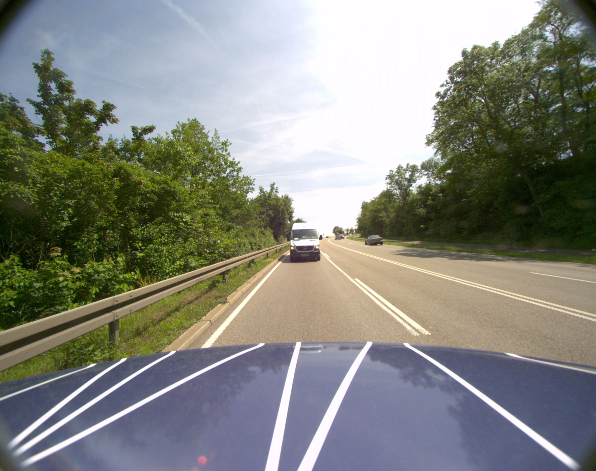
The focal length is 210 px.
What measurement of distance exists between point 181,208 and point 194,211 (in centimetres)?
227

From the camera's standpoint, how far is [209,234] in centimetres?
1070

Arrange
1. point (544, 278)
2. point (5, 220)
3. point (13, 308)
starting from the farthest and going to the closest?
point (544, 278) > point (5, 220) > point (13, 308)

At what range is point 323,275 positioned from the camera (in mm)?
8903

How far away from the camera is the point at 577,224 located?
50.6ft

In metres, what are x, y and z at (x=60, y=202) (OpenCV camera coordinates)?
(-4.92, -0.73, 4.32)

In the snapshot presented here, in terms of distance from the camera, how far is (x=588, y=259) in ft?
33.7

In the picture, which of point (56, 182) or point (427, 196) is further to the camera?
point (427, 196)

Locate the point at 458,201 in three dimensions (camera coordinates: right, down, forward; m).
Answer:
(25.50, -5.80, 33.44)

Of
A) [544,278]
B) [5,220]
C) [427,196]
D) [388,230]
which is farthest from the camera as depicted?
[388,230]

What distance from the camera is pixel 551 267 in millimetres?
8997

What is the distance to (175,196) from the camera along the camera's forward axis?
7.17 metres

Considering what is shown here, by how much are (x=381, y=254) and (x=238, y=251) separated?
36.4 ft

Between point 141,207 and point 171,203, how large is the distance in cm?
102

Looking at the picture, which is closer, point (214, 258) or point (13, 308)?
point (13, 308)

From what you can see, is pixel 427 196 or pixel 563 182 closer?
pixel 563 182

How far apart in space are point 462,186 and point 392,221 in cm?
1948

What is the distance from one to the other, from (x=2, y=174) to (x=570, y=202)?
28.9m

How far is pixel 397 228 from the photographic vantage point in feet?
165

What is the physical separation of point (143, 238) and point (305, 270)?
662 cm

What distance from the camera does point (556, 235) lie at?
56.2 ft

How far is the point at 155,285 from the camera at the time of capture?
5.97 metres

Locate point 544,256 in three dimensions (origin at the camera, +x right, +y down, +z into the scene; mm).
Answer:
(15257, 1136, 12996)
